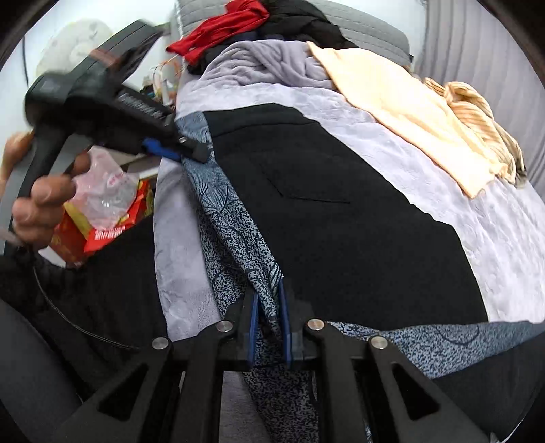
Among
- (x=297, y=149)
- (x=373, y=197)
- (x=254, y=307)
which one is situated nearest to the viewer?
(x=254, y=307)

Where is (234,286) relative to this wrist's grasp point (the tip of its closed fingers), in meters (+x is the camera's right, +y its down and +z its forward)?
(-0.023, -0.001, 0.006)

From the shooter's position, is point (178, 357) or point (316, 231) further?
point (316, 231)

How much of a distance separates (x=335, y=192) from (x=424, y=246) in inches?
4.13

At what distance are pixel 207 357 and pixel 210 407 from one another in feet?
0.065

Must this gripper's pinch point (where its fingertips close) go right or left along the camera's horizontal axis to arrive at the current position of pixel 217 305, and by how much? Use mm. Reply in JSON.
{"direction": "left", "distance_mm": 34}

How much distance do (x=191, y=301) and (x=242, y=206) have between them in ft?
0.272

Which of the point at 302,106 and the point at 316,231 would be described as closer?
the point at 316,231

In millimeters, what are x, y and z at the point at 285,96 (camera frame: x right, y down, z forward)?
(45, -335, 435)

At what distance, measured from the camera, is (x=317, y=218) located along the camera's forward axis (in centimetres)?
17.5

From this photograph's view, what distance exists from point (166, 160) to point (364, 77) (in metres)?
0.575

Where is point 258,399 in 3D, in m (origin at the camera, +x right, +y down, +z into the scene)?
(-0.005, 0.100, 0.096)

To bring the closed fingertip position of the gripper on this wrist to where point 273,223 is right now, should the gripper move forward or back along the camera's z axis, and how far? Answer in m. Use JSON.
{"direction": "forward", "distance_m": 0.039}

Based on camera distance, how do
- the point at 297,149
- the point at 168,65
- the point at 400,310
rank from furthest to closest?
the point at 168,65 → the point at 297,149 → the point at 400,310

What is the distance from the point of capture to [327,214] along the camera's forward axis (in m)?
0.178

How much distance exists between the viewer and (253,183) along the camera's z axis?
0.635 ft

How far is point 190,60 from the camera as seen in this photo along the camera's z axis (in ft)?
1.642

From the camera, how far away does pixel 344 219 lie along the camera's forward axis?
17.5 centimetres

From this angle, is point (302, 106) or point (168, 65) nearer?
point (302, 106)

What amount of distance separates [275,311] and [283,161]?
0.162m

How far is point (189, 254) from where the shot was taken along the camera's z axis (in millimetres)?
160

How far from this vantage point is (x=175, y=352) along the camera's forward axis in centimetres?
6.6

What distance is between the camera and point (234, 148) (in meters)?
0.231

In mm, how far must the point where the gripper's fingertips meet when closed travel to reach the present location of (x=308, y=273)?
33

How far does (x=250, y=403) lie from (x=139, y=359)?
83 mm

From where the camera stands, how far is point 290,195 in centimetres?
18.9

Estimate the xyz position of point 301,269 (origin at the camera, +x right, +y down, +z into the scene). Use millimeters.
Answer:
(25, 26, 145)
